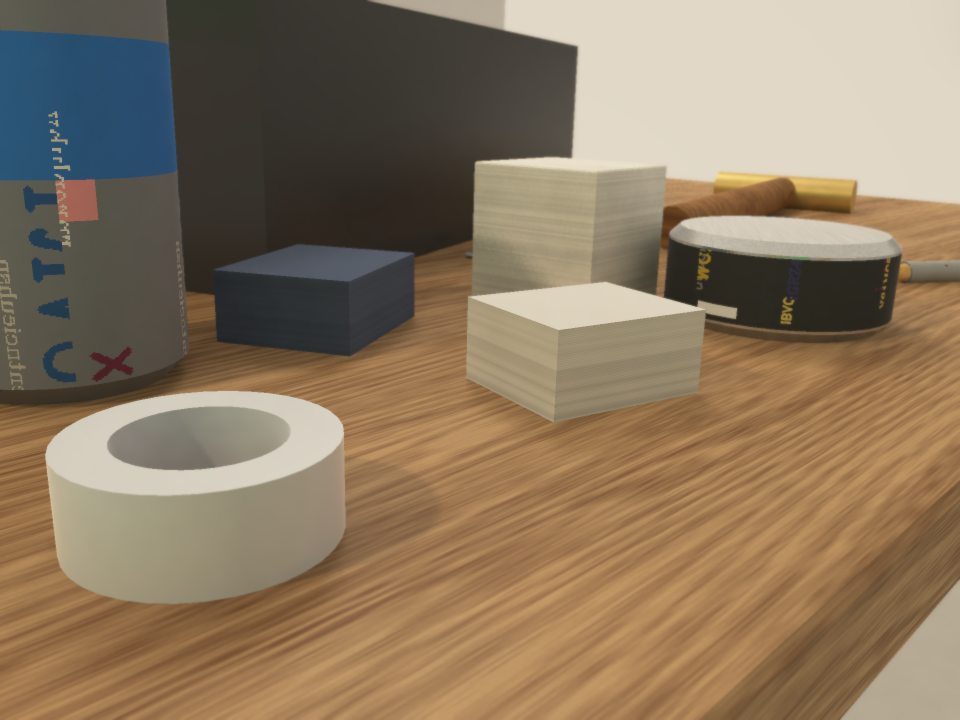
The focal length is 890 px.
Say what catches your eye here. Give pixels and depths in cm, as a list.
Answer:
- hammer (762, 198): 62.9 cm
- can (784, 277): 30.4 cm

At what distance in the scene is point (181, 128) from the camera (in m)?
0.35

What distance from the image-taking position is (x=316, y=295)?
0.916ft

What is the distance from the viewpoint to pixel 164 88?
0.23 metres

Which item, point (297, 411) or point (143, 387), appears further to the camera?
point (143, 387)

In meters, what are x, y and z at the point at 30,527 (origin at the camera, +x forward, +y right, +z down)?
(0.166, -0.084, 0.031)

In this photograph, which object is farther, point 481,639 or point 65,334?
point 65,334

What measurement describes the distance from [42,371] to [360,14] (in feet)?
0.75

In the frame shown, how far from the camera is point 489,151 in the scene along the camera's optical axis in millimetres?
531

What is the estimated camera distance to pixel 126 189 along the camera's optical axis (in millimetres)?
224

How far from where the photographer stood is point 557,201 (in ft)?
1.09

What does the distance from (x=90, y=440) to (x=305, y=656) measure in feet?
0.20

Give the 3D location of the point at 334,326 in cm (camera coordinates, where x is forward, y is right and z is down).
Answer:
(28.0, -4.6, -1.1)

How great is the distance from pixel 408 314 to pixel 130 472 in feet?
0.62

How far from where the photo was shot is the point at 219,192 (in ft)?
1.14

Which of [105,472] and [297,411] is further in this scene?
[297,411]

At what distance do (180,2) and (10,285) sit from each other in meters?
0.17

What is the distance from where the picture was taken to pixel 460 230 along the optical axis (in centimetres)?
50.9
